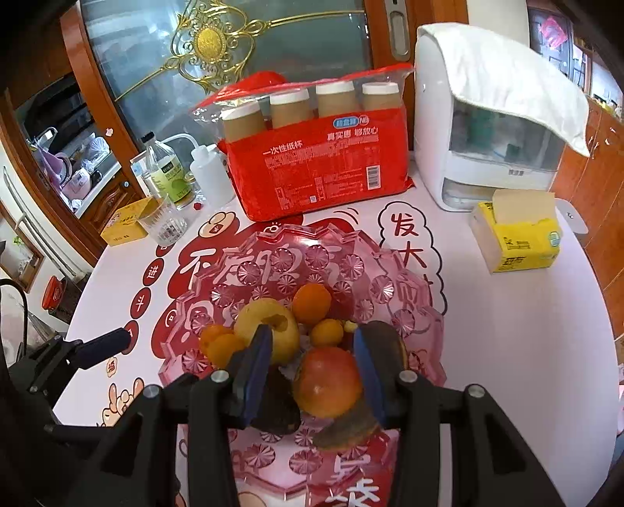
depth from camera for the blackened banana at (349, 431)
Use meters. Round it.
0.15 m
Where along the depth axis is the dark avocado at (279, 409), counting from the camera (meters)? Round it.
0.18 m
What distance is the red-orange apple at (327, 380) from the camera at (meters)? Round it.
0.18 m
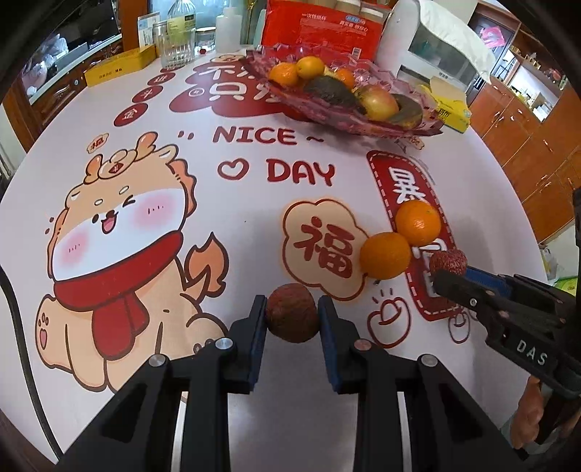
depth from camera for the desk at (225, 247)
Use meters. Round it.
0.16 m
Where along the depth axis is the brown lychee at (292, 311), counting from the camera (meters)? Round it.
0.10 m
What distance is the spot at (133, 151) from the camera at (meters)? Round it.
0.19 m
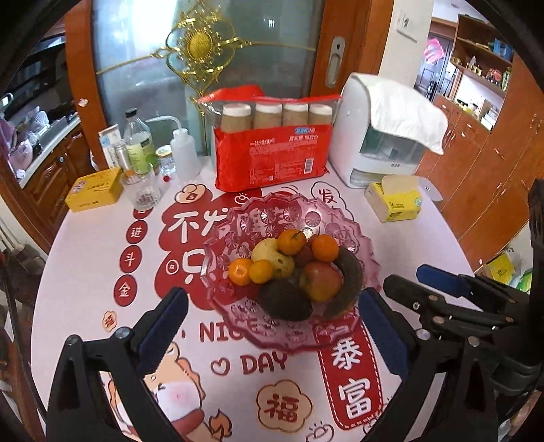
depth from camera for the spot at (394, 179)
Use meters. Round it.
0.44 m
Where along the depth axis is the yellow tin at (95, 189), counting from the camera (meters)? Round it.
0.39 m
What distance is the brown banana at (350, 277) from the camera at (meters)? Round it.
0.30 m
